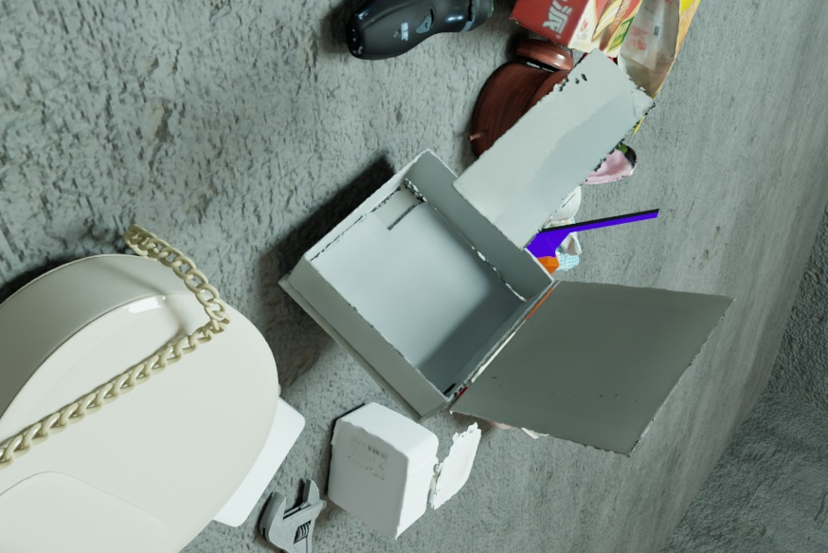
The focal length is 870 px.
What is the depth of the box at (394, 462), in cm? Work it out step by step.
Edges: (328, 470), (471, 470)
True span: about 14.6 cm
Apparent span = 471 - 328 = 143 px
Distance from the camera = focal length * true span / apparent span = 870 * 14.6 / 143 = 88.8 cm
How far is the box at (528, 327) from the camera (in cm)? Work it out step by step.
Edges: (304, 251), (653, 420)
True span: about 29.5 cm
Apparent span = sqrt((653 - 304)^2 + (420 - 251)^2) = 388 px
Distance from the camera = focal length * true span / apparent span = 870 * 29.5 / 388 = 66.1 cm
